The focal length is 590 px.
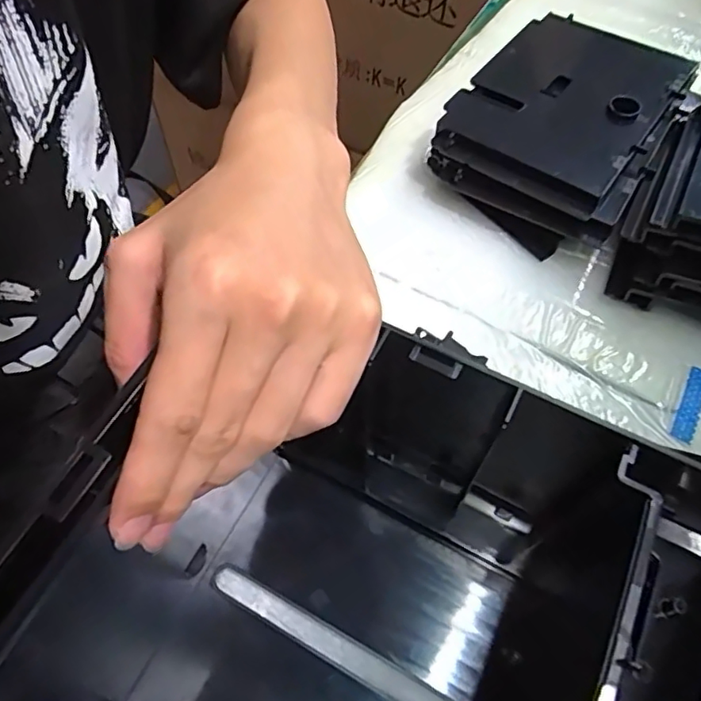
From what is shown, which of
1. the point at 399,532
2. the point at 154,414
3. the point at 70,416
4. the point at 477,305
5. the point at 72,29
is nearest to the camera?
the point at 154,414

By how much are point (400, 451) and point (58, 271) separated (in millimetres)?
190

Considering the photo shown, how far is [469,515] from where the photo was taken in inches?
11.78

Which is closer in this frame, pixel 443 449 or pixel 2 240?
pixel 2 240

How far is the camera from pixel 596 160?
37.6cm

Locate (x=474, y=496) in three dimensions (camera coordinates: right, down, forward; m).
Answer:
(0.062, 0.072, 0.297)

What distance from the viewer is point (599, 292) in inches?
14.75

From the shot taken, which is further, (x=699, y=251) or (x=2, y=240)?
(x=699, y=251)

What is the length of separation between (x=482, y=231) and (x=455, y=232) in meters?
0.02

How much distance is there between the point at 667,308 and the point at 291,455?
9.54 inches

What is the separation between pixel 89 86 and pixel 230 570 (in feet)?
0.77

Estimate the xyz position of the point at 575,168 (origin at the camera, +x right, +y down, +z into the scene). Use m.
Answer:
(0.144, -0.117, 0.371)

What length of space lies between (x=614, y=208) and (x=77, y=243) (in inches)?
12.30

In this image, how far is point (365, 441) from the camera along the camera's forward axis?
312 millimetres

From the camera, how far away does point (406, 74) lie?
0.72m

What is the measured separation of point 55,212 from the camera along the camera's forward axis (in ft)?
0.87

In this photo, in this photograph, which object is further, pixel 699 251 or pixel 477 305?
pixel 477 305

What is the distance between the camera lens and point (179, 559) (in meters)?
0.30

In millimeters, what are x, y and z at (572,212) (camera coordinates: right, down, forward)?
(138, -86, 362)

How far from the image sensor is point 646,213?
348mm

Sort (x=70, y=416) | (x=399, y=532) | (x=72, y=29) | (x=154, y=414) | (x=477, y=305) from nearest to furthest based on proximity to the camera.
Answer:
(x=154, y=414)
(x=72, y=29)
(x=399, y=532)
(x=70, y=416)
(x=477, y=305)

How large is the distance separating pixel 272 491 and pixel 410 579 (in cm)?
8.2

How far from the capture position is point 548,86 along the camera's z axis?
1.337ft
